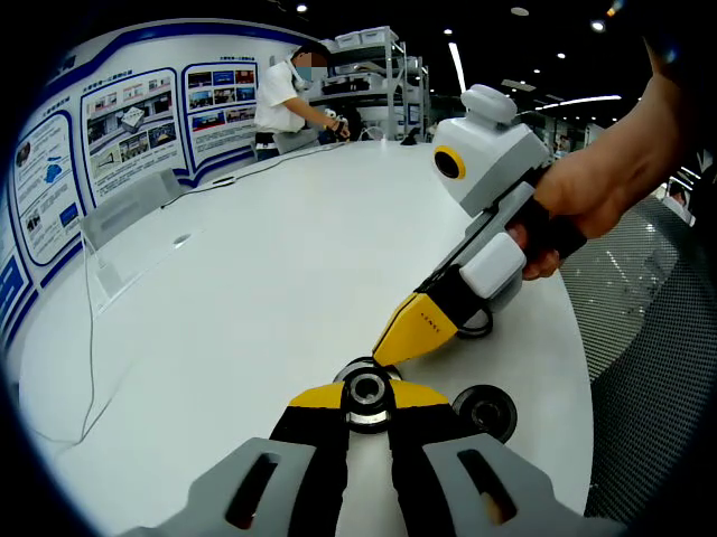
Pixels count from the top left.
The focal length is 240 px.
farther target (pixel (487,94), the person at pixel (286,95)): the person at pixel (286,95)
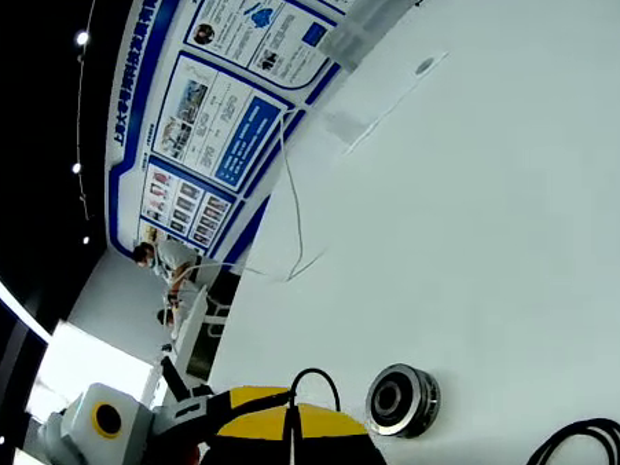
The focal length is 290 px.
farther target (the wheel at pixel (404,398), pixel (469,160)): pixel (469,160)
